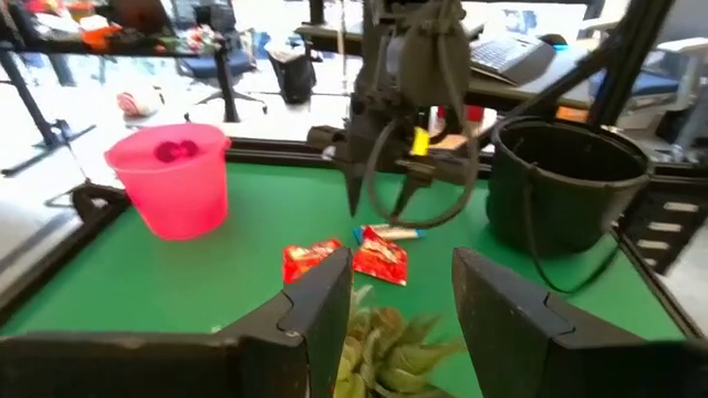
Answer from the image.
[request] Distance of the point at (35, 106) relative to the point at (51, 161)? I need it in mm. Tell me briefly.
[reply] The point at (51, 161) and the point at (35, 106) sit about 372 millimetres from each other.
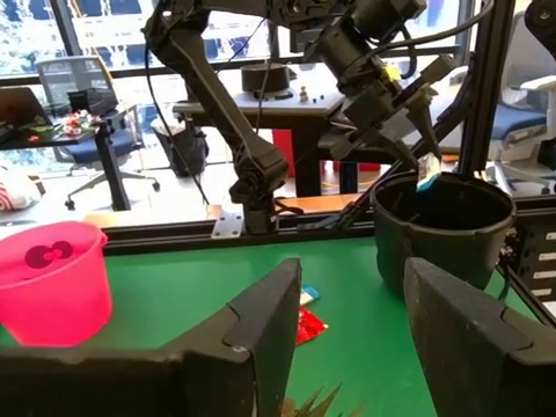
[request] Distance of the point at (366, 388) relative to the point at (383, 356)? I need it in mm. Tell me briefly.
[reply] The point at (383, 356) and the point at (366, 388) sit about 48 millimetres from each other.
